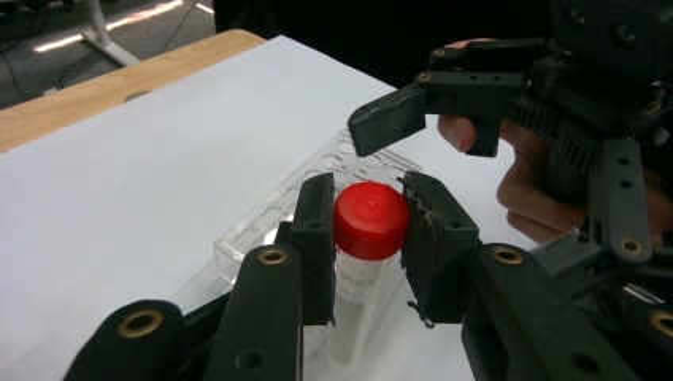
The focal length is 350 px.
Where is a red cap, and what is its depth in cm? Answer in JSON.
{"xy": [370, 208], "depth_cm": 8.5}
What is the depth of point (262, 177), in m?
0.35
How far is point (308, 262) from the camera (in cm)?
7.0
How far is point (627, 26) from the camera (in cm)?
12.0
